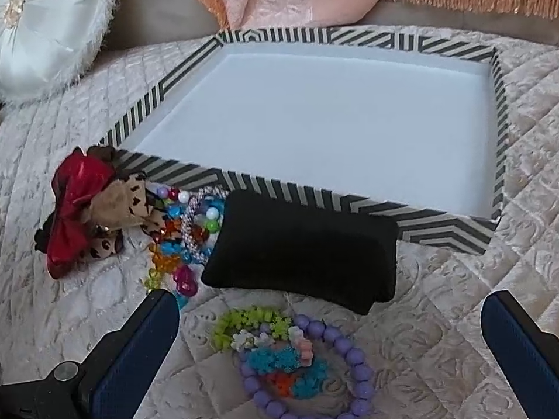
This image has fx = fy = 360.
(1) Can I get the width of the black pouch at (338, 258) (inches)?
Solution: Around 1.9 inches
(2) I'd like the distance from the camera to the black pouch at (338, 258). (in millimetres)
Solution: Around 184 millimetres
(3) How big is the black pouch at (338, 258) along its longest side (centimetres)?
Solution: Around 9.9 centimetres
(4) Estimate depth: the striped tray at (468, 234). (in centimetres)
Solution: Around 19.5 centimetres
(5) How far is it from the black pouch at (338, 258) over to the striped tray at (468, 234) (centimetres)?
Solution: Around 7.7 centimetres
